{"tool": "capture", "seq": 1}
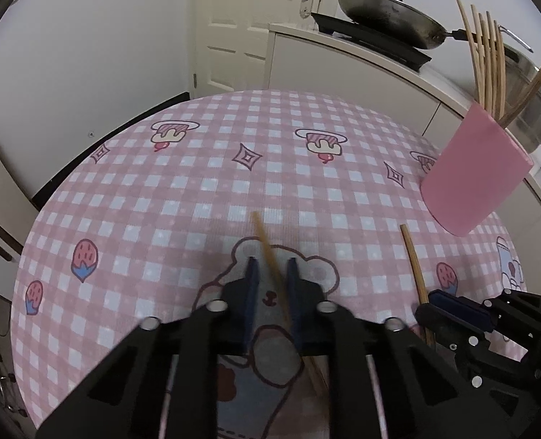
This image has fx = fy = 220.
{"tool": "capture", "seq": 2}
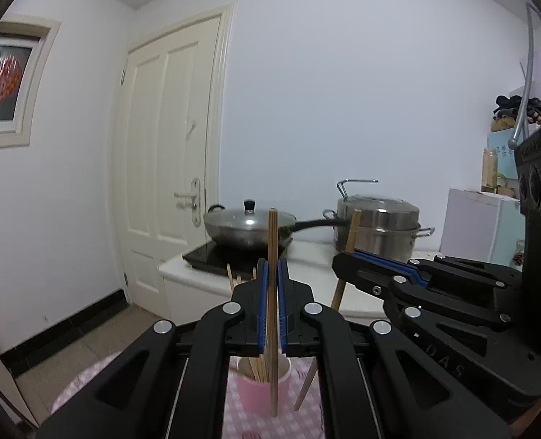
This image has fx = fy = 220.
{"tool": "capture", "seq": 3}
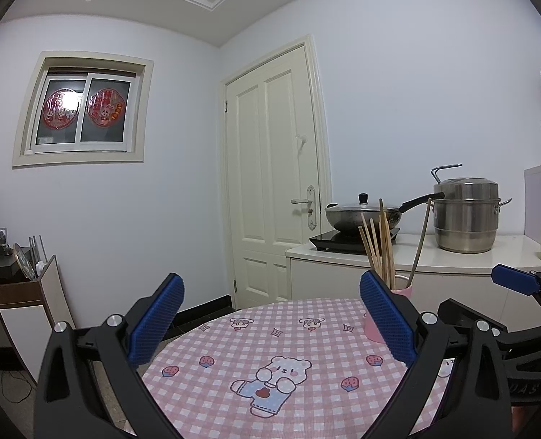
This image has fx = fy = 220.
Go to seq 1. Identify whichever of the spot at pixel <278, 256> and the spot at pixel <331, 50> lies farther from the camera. spot at pixel <331, 50>
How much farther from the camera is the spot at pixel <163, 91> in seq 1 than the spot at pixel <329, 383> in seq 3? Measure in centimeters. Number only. 97.2
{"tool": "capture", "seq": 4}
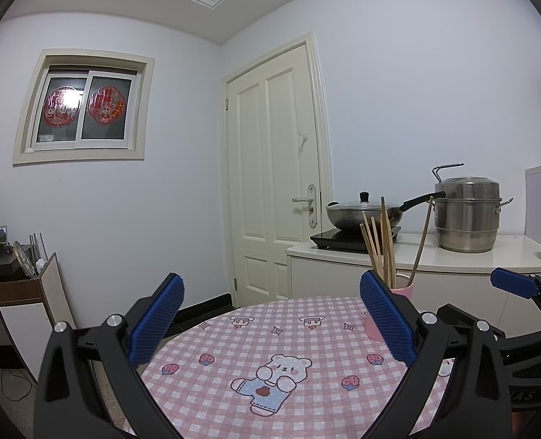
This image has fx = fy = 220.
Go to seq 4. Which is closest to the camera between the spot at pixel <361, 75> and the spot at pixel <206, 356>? spot at pixel <206, 356>
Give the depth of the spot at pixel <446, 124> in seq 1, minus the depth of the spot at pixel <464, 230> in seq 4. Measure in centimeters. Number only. -20.7
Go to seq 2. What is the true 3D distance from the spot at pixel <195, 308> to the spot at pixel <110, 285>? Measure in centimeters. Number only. 133.3
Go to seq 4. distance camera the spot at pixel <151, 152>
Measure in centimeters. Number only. 137.4
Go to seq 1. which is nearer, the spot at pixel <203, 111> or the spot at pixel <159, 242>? spot at pixel <159, 242>
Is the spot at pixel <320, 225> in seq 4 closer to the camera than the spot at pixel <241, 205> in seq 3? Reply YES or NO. YES
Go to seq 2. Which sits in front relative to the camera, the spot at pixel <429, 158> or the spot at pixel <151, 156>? spot at pixel <429, 158>
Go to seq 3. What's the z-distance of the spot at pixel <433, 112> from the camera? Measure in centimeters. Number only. 75.2
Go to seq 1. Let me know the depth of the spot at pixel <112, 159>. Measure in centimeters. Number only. 16.5
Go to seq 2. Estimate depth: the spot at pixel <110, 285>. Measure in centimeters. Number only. 137.8
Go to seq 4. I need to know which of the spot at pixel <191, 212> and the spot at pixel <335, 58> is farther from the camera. spot at pixel <191, 212>
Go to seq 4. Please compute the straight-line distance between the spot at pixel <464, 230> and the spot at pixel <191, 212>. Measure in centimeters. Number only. 166.5
